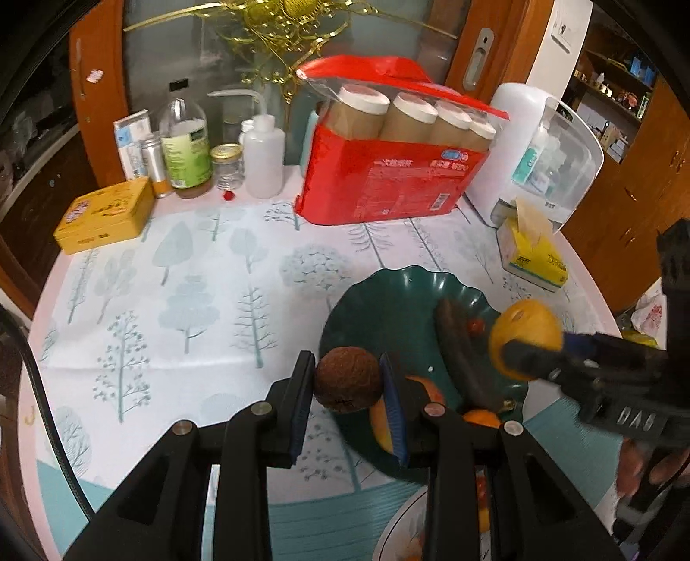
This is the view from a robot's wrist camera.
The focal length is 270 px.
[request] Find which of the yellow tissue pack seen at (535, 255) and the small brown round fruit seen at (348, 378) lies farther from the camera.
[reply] The yellow tissue pack.
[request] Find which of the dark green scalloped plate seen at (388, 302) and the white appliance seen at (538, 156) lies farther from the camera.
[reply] The white appliance.
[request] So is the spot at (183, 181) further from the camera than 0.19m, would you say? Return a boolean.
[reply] True
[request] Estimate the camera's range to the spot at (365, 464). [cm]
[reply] 20.2cm.
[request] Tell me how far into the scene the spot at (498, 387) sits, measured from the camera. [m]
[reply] 0.251m.
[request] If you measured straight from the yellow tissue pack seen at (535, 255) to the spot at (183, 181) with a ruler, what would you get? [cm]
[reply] 57.3cm.
